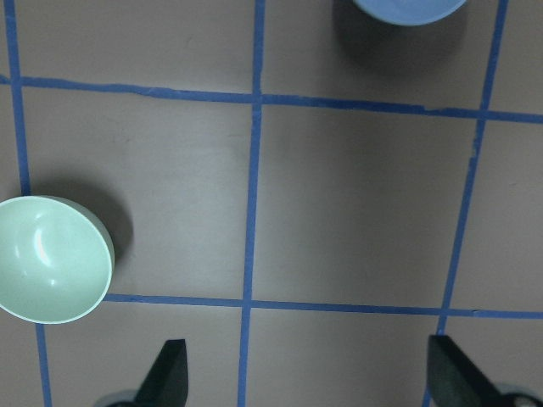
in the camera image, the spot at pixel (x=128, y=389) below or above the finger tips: below
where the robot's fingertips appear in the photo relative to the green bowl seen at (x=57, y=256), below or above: below
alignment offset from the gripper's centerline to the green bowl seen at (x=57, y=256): 0.251 m left, 0.029 m down
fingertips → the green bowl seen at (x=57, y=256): 0.367 m
